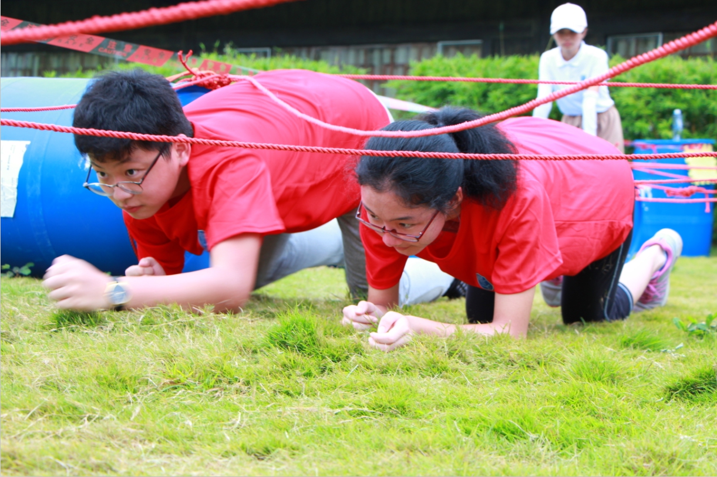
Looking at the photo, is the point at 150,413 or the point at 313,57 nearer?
the point at 150,413

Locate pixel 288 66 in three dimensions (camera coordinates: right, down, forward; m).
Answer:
(-0.80, -1.97, 7.87)

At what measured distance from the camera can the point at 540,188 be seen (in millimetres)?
2225

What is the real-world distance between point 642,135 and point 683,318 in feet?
13.9

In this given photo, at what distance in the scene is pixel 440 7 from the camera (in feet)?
32.6

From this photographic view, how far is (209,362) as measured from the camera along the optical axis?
1887mm

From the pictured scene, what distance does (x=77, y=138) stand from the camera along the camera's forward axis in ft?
7.04

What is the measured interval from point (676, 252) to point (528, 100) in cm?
385

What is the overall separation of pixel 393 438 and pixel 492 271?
0.93m

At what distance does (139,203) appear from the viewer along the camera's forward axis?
2281 millimetres

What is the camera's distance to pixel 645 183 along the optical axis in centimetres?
330

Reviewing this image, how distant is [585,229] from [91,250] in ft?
8.19

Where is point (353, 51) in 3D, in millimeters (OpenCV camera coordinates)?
(-81, -2873, 10555)

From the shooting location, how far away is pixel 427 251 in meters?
2.41

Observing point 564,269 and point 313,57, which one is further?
point 313,57

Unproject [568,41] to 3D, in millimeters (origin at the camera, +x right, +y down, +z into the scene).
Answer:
(1645, -1548, 5383)

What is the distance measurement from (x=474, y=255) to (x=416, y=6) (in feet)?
27.6

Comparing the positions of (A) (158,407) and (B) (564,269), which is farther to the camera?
(B) (564,269)

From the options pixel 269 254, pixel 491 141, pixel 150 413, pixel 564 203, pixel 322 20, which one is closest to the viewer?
pixel 150 413

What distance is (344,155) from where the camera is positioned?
276 centimetres

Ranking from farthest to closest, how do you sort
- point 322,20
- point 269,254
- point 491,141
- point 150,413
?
point 322,20 → point 269,254 → point 491,141 → point 150,413

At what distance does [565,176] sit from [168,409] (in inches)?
64.8

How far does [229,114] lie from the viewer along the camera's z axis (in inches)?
101
